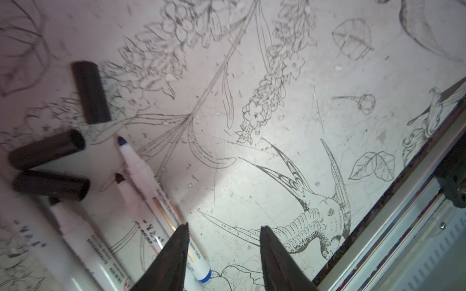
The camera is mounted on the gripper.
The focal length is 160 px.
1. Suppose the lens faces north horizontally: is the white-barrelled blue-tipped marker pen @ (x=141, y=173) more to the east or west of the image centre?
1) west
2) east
1)
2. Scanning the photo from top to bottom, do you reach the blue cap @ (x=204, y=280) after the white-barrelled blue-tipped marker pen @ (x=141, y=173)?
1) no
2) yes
2)
